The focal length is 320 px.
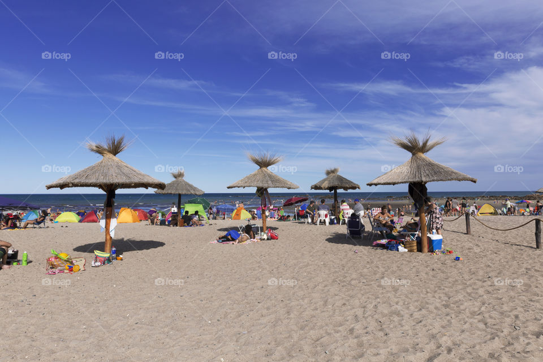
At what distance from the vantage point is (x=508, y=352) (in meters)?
3.58

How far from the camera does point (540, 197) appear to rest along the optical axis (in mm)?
53281

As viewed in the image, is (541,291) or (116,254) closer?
(541,291)

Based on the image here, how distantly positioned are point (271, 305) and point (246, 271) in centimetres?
224

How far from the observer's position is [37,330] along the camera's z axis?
4312 mm

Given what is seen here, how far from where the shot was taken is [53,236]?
43.1 ft

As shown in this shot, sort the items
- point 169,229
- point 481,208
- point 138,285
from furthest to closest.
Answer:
point 481,208
point 169,229
point 138,285

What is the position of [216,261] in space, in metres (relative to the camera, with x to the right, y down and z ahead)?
(-1.48, 2.18, 8.56)

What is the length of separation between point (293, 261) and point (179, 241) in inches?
221

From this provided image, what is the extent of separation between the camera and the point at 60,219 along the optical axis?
66.6 feet

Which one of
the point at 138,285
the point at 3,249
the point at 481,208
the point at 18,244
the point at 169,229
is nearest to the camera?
the point at 138,285

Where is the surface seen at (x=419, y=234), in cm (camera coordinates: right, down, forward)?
(453, 163, 966)

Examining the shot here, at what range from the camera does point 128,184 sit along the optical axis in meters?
9.12

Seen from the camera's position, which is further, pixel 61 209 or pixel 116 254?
pixel 61 209

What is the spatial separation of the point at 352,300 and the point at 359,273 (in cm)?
179

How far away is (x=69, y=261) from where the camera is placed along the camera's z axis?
7.70 meters

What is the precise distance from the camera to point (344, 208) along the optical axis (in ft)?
53.9

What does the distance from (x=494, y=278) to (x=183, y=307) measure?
20.1 ft

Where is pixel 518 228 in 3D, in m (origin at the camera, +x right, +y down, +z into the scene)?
(10.46, 2.03, 13.42)

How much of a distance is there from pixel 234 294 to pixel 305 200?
1711 centimetres

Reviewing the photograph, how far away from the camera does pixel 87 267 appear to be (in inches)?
316

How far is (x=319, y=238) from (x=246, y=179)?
3.77 meters
